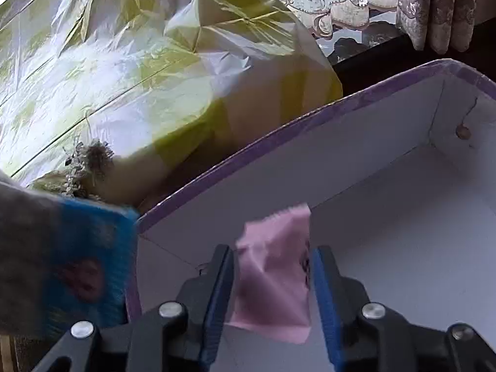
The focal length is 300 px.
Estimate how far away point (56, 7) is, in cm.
39.9
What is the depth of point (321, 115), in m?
0.214
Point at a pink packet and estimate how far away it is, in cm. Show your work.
Location: (270, 291)
Edges: (237, 274), (307, 274)
Apparent size = 307 − 237 = 70 px
Physical size ≈ 2.6 cm
Depth = focal length × physical size / apparent size = 300 × 2.6 / 70 = 11.1 cm
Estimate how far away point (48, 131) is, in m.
0.251
